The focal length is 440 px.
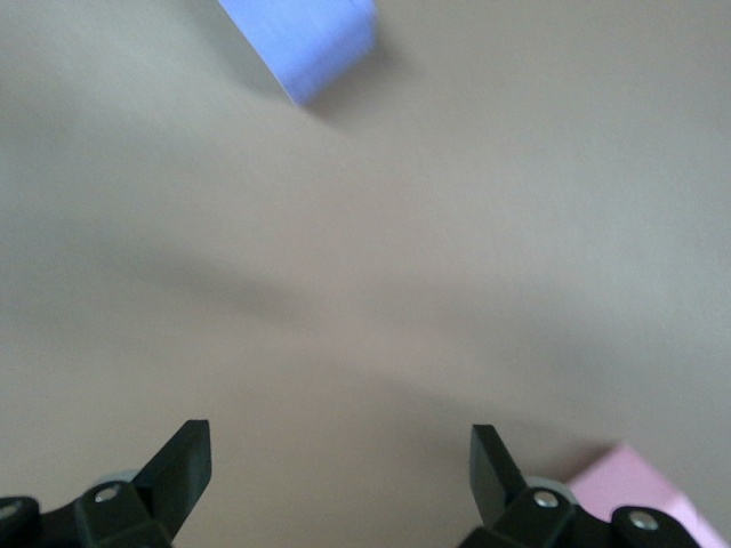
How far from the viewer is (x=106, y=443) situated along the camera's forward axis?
1.035 ft

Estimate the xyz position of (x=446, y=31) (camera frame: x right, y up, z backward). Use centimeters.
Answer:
(4.7, 15.3, -27.1)

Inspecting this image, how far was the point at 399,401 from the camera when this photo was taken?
31.8 centimetres

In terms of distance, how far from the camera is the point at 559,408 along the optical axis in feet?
1.062

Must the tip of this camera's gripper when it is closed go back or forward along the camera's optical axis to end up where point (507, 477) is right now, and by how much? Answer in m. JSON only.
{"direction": "back", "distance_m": 0.047}

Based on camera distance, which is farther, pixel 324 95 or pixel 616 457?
pixel 616 457

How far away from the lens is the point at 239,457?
0.322 m

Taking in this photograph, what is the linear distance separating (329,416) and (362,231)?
0.442 feet

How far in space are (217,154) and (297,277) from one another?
0.094 meters

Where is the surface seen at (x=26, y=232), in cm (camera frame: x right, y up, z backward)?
(-22.2, 3.0, -28.5)

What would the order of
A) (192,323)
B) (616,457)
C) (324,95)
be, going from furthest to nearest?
(616,457) > (192,323) > (324,95)

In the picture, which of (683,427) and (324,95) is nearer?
(324,95)

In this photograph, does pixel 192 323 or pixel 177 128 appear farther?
pixel 192 323

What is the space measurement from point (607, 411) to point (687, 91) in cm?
22.5

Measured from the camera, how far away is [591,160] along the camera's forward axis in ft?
0.952

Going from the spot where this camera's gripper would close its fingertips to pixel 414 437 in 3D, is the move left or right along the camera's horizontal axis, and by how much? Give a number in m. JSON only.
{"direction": "right", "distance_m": 0.043}

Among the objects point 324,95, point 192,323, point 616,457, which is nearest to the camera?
point 324,95

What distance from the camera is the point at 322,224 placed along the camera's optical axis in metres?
0.292

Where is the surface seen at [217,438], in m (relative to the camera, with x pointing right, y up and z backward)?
(-0.109, -0.116, -0.318)

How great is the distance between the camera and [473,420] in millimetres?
323

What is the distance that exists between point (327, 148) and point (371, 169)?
0.031 m

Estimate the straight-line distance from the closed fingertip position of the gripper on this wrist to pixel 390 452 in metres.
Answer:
0.176

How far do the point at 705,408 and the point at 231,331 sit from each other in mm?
353

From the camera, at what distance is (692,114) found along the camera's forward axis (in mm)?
287

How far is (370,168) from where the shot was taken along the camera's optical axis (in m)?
0.286

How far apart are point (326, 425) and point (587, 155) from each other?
258mm

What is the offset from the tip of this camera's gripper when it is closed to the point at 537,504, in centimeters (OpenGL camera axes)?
(5.0, 0.9, 6.1)
